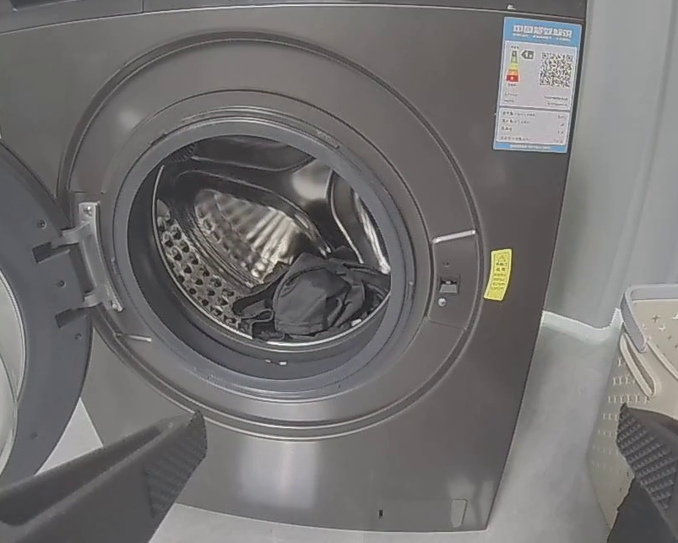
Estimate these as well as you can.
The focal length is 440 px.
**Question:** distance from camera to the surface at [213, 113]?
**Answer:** 37.6 centimetres

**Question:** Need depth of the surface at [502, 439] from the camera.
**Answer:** 51.4 centimetres

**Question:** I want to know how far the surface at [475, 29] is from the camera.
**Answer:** 29.8 centimetres

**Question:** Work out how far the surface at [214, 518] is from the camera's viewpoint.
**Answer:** 69.3 centimetres

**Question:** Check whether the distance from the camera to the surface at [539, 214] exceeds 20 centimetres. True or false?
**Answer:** true

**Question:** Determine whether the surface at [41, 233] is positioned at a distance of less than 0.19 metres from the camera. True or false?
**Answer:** false

